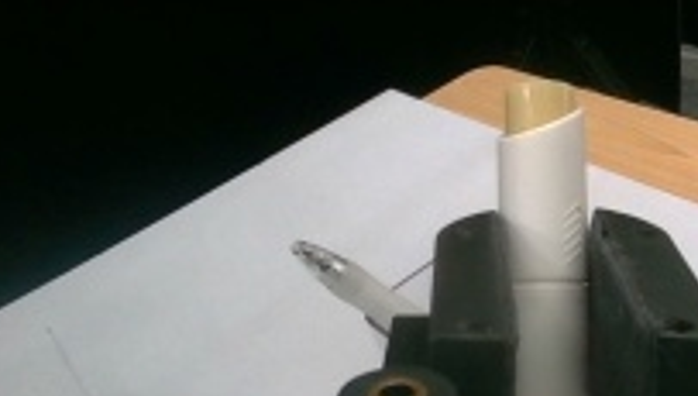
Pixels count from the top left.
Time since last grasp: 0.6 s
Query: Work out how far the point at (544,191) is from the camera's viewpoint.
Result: 8.9 cm.
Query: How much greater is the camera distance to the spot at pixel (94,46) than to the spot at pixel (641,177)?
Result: 42.4 cm.
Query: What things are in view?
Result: White tube-like object, pen, white paper, wooden tabletop, black gripper
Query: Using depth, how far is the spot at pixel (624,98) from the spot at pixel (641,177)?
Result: 101.4 cm.
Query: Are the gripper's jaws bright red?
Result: No, the gripper's jaws are black.
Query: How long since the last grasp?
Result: 0.6 s
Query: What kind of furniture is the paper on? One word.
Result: Table
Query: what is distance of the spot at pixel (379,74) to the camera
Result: 115.1 cm.
